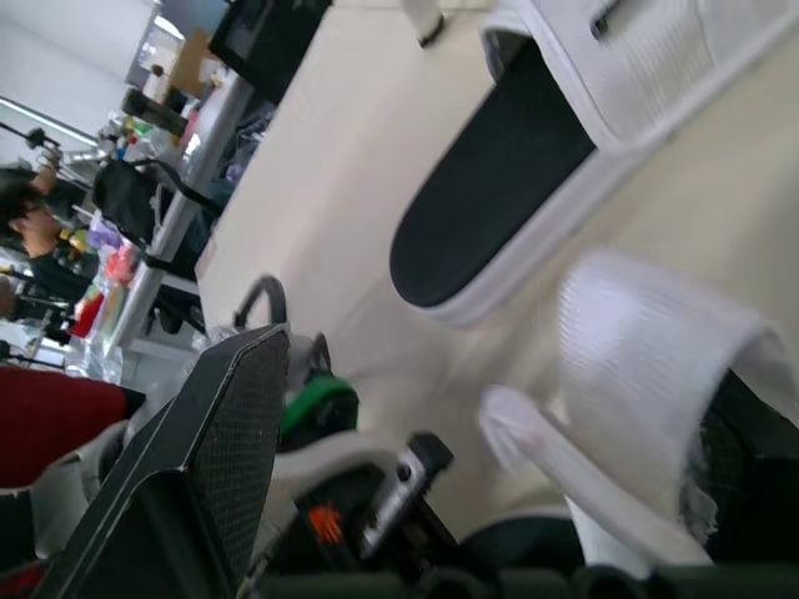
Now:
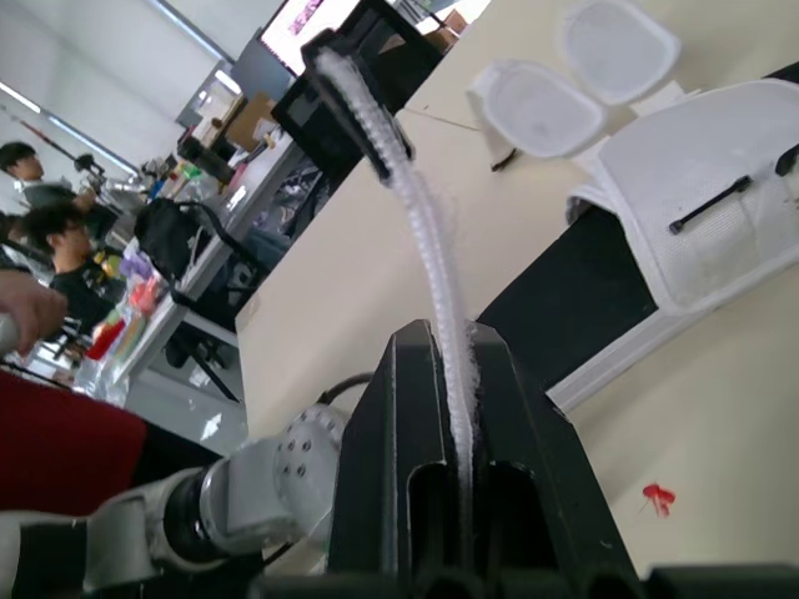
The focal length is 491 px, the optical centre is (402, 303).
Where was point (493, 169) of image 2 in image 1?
[422, 45]
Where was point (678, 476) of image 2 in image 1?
hidden
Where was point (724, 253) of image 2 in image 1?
[664, 54]
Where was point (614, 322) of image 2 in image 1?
[550, 178]
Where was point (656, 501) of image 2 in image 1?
hidden
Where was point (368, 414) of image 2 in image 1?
on the gripper
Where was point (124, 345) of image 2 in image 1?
[107, 318]
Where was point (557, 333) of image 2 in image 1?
[491, 206]
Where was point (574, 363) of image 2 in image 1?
[510, 235]
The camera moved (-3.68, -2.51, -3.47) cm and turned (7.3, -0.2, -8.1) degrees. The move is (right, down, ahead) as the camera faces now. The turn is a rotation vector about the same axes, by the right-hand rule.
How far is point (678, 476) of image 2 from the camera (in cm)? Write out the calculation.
Same point in image 1: hidden, so can't triangulate
Depth ≈ 19.9 cm
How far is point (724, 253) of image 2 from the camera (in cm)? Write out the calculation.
Same point in image 1: (664, 54)
Lens distortion: small
Corrected for the turn = (664, 54) rotated by (-7.3, 0.2, 8.1) degrees = (680, 164)
Shift in y = 164 − 253 = -89 px
Pixels from centre = 164 − 303 = -139 px
Depth = (focal length × move down − pixels from centre × move ahead) / shift = (491 × (-2.51) − (-139) × (-3.47)) / (-89) = (-1232.41 − 482.33) / (-89) = -1714.74 / (-89) = 19.3 cm
